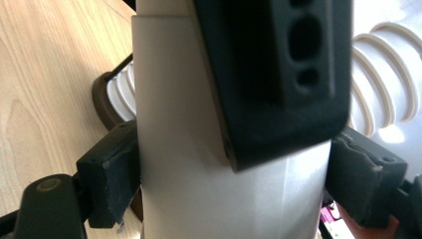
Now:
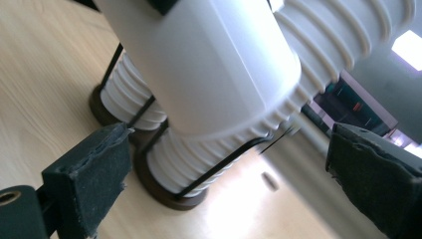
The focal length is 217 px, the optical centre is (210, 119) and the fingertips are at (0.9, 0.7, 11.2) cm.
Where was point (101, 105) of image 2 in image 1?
[104, 94]
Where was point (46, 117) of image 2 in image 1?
[45, 91]
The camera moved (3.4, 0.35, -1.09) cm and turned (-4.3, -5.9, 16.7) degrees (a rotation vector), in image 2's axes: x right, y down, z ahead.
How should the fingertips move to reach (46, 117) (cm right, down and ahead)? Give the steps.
Same point in image 1: (45, 91)
Lens distortion: small
Without the rotation = (45, 91) rotated by (4.3, 5.9, -16.7) degrees = (74, 120)
Shift in x = 74 - 46 = 28 px
Pixels from centre = 74 - 210 = -136 px
Depth = (focal length · move right - pixels from centre · move ahead) / shift = (217 · 3.4 - (-136) · (-1.09)) / 28 = (737.8 - 148.24) / 28 = 589.56 / 28 = 21.1 cm
Right of the camera ≈ -16.1 cm
Down from the camera ≈ -0.2 cm
From the fingertips = (right, down, depth) - fingertips = (-16.1, -0.2, 21.1) - (0.9, 0.7, 11.2) = (-17.0, -0.9, 9.9) cm
Between the fingers? no
